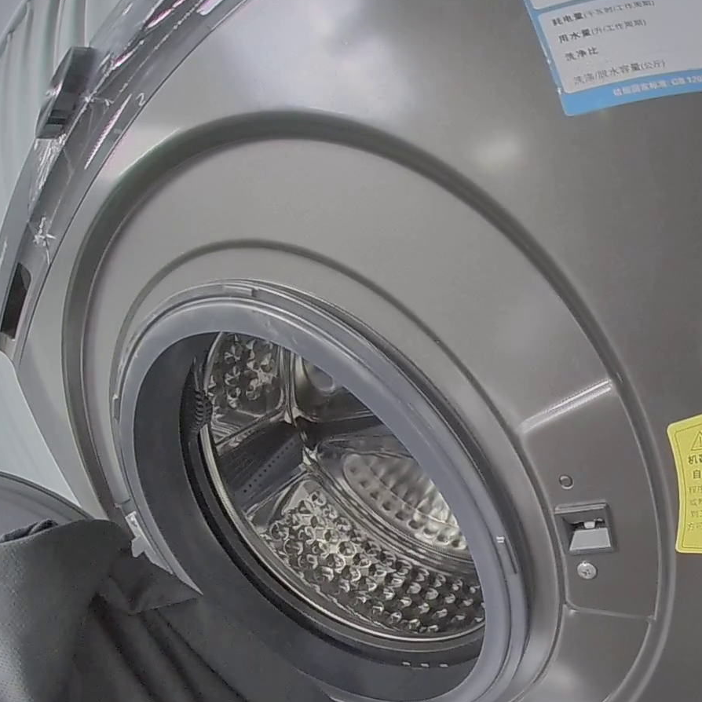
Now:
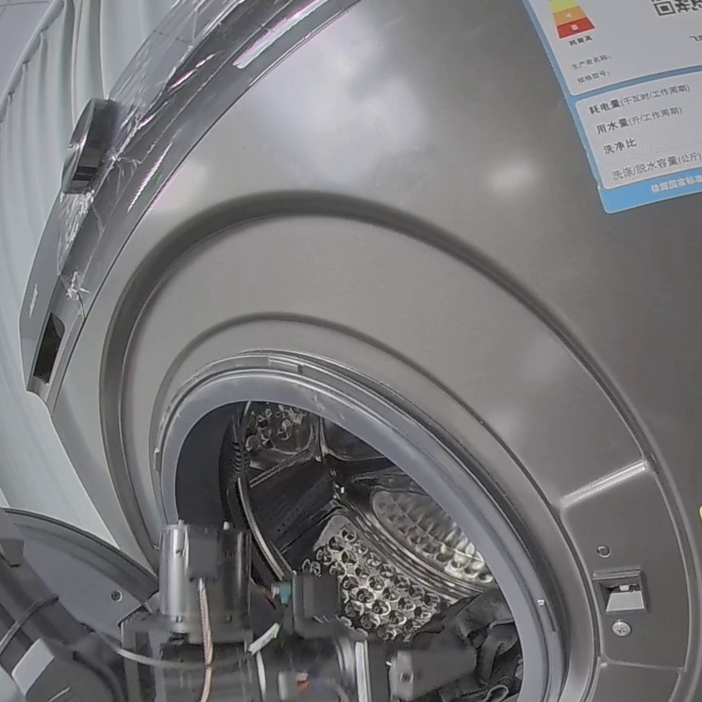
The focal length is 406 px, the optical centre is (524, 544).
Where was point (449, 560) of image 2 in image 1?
[422, 527]
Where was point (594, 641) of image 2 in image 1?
[559, 586]
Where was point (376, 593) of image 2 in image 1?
[346, 558]
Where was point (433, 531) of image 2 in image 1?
[405, 497]
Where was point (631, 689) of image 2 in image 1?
[599, 640]
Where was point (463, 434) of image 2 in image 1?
[421, 357]
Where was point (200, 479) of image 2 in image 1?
[160, 426]
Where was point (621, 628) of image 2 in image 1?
[586, 570]
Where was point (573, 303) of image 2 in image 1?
[535, 210]
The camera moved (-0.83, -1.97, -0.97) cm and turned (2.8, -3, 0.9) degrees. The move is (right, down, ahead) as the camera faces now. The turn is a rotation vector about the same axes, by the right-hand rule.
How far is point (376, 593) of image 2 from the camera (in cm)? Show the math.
In image 1: (346, 558)
Lens distortion: too large to triangulate
Depth by eye: about 58.5 cm
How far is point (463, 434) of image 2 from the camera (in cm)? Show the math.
In image 1: (421, 357)
Lens distortion: too large to triangulate
Depth by eye: about 16.0 cm
